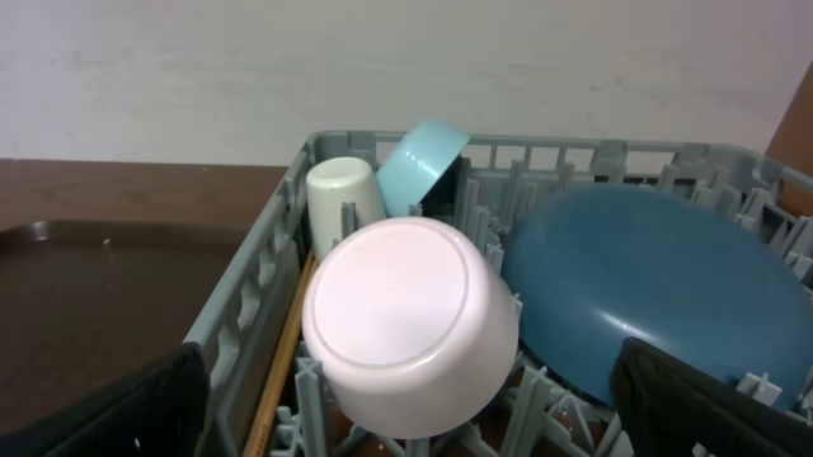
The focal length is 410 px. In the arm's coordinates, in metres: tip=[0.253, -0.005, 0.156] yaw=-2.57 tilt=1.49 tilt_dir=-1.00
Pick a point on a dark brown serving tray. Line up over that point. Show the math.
Dark brown serving tray: pixel (108, 283)
Going straight down, the gripper lands: below the image
Error right in the image ~ -0.267 m
Error up in the image ~ 0.230 m
Image right, in the arm's axes = (cos(yaw), sin(yaw)) = (cos(-2.57), sin(-2.57)) = (-0.841, -0.541)
Image up, in the arm's axes = (-sin(yaw), cos(yaw)) = (0.541, -0.841)
Move = error right * image right + error up * image up = -0.267 * (-0.841, -0.541) + 0.230 * (0.541, -0.841) = (0.349, -0.049) m
New position = tip + move = (0.253, -0.005) + (0.349, -0.049) = (0.602, -0.054) m
Length of the move = sqrt(0.349**2 + (-0.049)**2) = 0.352 m
Lined up before the move (within 0.02 m)? 0.352 >= 0.02, so no
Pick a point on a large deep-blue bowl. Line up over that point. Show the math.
Large deep-blue bowl: pixel (630, 265)
Going straight down, the gripper lands: below the image
Error right in the image ~ 0.145 m
Error up in the image ~ 0.152 m
Image right, in the arm's axes = (cos(yaw), sin(yaw)) = (cos(-2.57), sin(-2.57)) = (-0.841, -0.541)
Image up, in the arm's axes = (-sin(yaw), cos(yaw)) = (0.541, -0.841)
Move = error right * image right + error up * image up = 0.145 * (-0.841, -0.541) + 0.152 * (0.541, -0.841) = (-0.040, -0.206) m
New position = tip + move = (0.253, -0.005) + (-0.040, -0.206) = (0.213, -0.211) m
Length of the move = sqrt((-0.040)**2 + (-0.206)**2) = 0.210 m
Lined up before the move (within 0.02 m)? 0.210 >= 0.02, so no
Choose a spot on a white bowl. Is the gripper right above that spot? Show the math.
White bowl: pixel (410, 321)
Going straight down, the gripper lands: below the image
Error right in the image ~ 0.003 m
Error up in the image ~ 0.072 m
Image right, in the arm's axes = (cos(yaw), sin(yaw)) = (cos(-2.57), sin(-2.57)) = (-0.841, -0.541)
Image up, in the arm's axes = (-sin(yaw), cos(yaw)) = (0.541, -0.841)
Move = error right * image right + error up * image up = 0.003 * (-0.841, -0.541) + 0.072 * (0.541, -0.841) = (0.036, -0.062) m
New position = tip + move = (0.253, -0.005) + (0.036, -0.062) = (0.289, -0.067) m
Length of the move = sqrt(0.036**2 + (-0.062)**2) = 0.072 m
Lined up (within 0.02 m)? 0.072 >= 0.02, so no
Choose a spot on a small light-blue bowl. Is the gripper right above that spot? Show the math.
Small light-blue bowl: pixel (430, 146)
Going straight down, the gripper lands: below the image
Error right in the image ~ 0.023 m
Error up in the image ~ 0.305 m
Image right, in the arm's axes = (cos(yaw), sin(yaw)) = (cos(-2.57), sin(-2.57)) = (-0.841, -0.541)
Image up, in the arm's axes = (-sin(yaw), cos(yaw)) = (0.541, -0.841)
Move = error right * image right + error up * image up = 0.023 * (-0.841, -0.541) + 0.305 * (0.541, -0.841) = (0.146, -0.269) m
New position = tip + move = (0.253, -0.005) + (0.146, -0.269) = (0.399, -0.274) m
Length of the move = sqrt(0.146**2 + (-0.269)**2) = 0.306 m
Lined up (within 0.02 m)? 0.306 >= 0.02, so no
